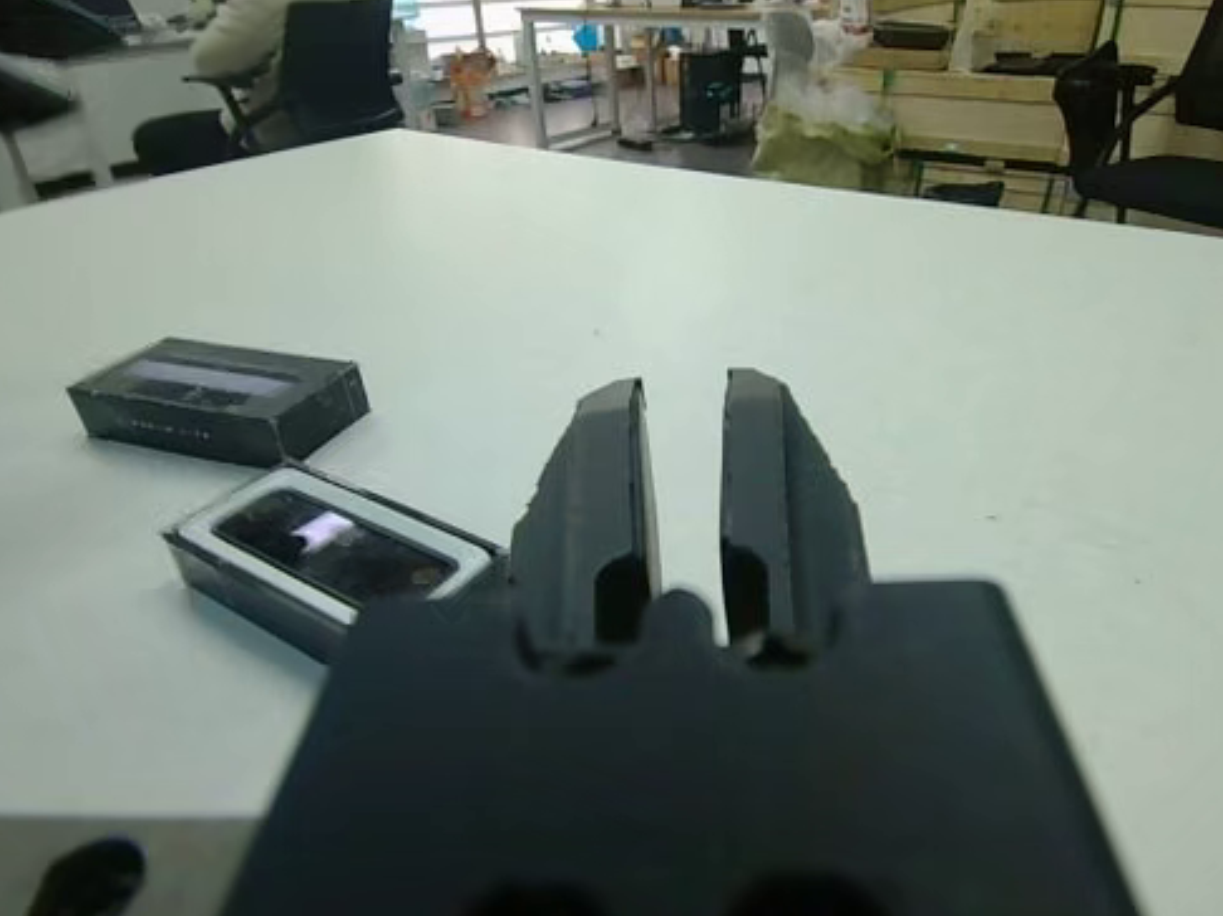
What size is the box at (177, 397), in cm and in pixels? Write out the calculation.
Real span ≈ 12.1 cm
Edge pixels: (77, 384), (354, 420)
Span in pixels = √((354 − 77)² + (420 − 384)²) = 279 px
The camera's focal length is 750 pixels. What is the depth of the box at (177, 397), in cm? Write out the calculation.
Distance = focal length × real span ÷ span in pixels = 750 × 12.1 ÷ 279 = 32.5 cm
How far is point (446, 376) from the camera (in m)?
0.386
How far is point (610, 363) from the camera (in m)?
0.393
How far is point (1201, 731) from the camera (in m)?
0.197
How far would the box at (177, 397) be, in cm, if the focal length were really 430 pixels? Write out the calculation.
Distance = focal length × real span ÷ span in pixels = 430 × 12.1 ÷ 279 = 18.6 cm
